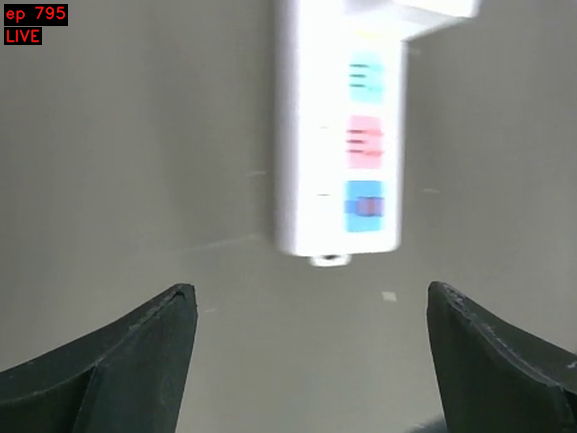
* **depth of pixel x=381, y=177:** 328 millimetres
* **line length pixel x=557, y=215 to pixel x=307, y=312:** 277 millimetres
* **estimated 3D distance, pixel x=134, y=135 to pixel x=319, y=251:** 131 millimetres
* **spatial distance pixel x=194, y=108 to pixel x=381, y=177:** 128 millimetres
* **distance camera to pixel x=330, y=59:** 305 millimetres
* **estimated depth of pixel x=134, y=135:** 287 millimetres
